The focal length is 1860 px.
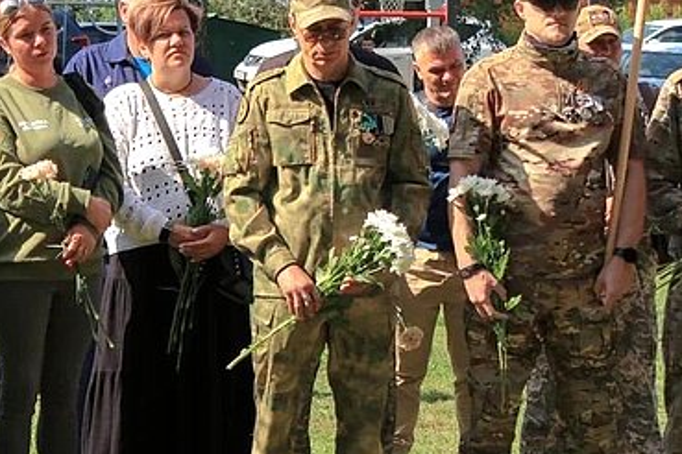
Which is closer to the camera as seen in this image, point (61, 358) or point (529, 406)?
point (61, 358)

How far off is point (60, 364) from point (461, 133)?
1829mm

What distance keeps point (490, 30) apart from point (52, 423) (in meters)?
26.9

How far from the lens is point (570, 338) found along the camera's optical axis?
666cm

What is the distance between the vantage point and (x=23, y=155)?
7.02m

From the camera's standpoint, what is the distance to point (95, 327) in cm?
733

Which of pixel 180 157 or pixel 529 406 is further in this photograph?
pixel 529 406

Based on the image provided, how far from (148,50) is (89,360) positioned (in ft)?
4.22

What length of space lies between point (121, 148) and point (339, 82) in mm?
1157

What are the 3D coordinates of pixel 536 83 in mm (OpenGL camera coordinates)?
(696, 510, -6637)

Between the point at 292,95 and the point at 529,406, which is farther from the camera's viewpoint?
the point at 529,406

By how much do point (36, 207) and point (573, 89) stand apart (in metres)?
2.03

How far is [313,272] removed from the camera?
6.58m

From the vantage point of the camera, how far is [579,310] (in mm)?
6648

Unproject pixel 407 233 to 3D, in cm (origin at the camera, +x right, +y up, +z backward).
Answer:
(23, -2, -649)

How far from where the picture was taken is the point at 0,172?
6950 millimetres

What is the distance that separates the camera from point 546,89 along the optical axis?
21.8 ft

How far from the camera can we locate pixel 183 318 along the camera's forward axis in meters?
7.37

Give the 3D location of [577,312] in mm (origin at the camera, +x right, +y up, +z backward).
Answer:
(839, -305, -6648)

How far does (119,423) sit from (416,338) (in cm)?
184

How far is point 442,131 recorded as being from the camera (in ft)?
27.6
